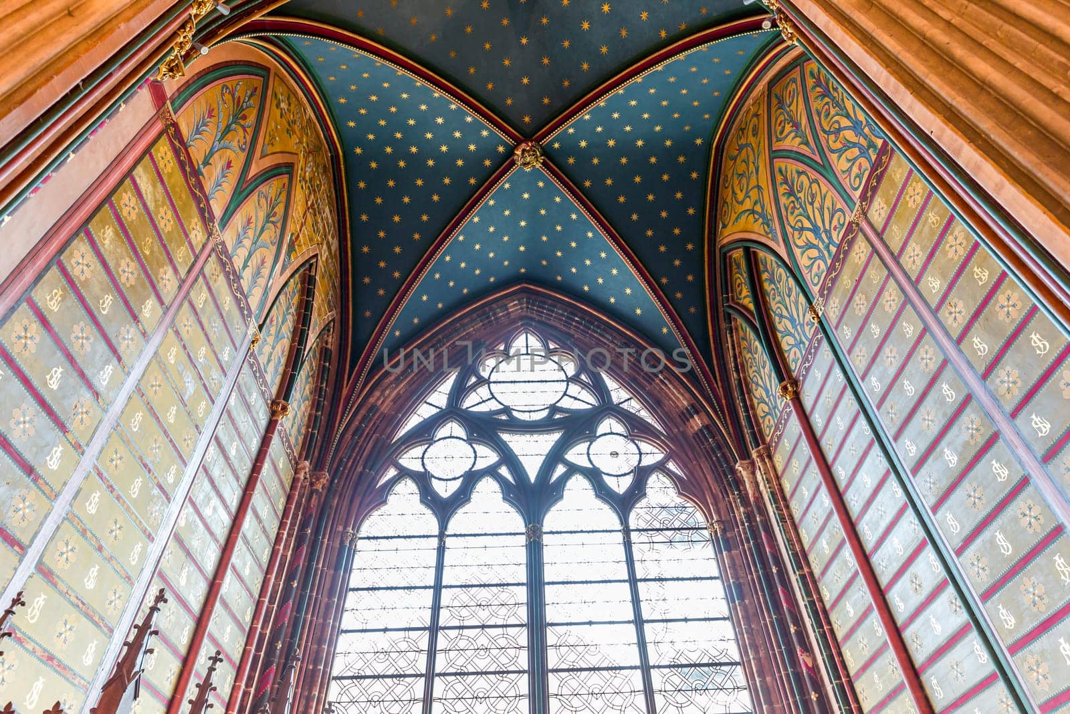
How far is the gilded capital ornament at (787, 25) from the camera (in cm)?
712.5
